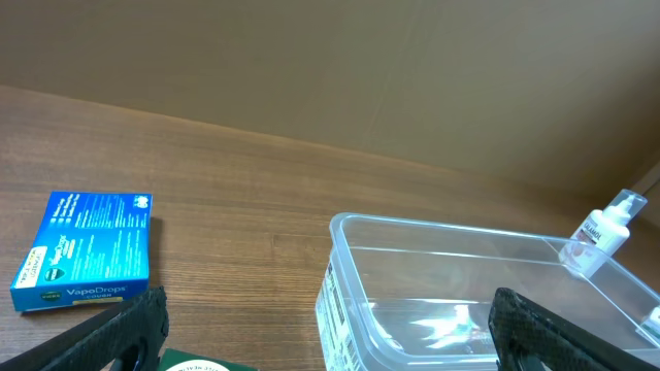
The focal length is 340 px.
The container near 418,272 lies roughly 0.264 m from the fingertips.
The sideways correction needed to align the end effector with the blue box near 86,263 is 0.182 m to the left.
The distance from the camera to the blue box is 0.248 m.
